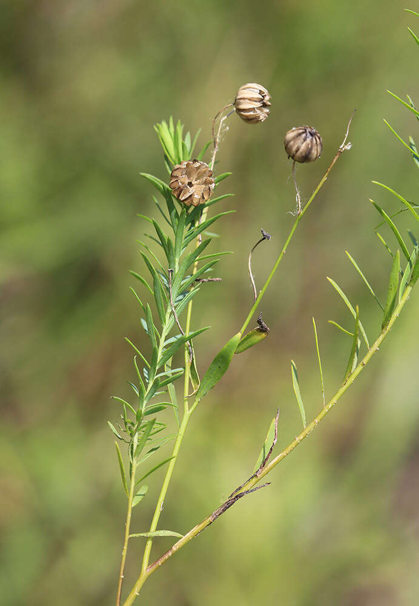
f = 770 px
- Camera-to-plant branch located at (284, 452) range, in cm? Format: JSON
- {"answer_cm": 11.4}
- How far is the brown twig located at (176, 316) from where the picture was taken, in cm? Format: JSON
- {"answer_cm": 12.1}
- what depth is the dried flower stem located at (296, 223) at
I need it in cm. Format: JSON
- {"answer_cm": 11.6}
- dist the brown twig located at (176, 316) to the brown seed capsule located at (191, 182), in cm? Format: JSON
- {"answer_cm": 2.1}
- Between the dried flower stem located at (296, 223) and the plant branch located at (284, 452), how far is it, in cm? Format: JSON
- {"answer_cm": 3.5}
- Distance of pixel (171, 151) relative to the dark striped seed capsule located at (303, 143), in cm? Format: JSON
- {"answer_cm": 2.8}
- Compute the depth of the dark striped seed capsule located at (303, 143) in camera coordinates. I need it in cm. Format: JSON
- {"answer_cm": 12.1}
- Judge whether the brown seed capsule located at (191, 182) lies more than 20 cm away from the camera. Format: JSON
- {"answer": false}
